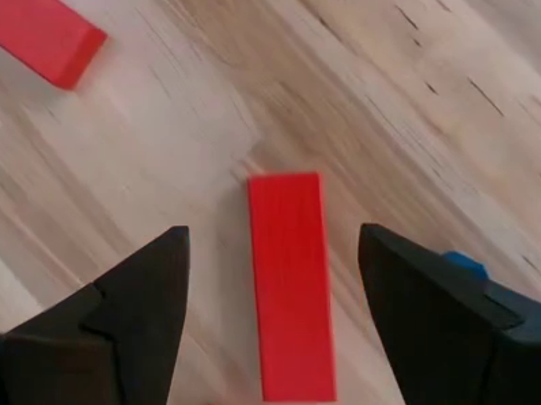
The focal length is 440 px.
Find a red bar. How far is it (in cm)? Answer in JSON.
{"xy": [287, 280], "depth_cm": 16.5}
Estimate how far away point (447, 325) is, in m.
0.068
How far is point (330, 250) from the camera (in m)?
0.181
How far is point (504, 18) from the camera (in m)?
0.172
